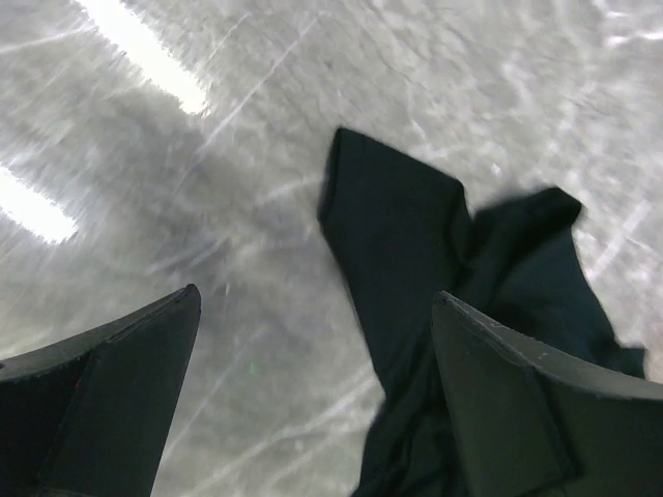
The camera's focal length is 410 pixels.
Camera view: the black t-shirt at (404, 228) left or right of the gripper? Answer in JSON. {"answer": "right"}
What's the distance from my viewpoint to the black t-shirt at (404, 228)? Report lengths in cm. Round it. Answer in JSON. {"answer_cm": 24}
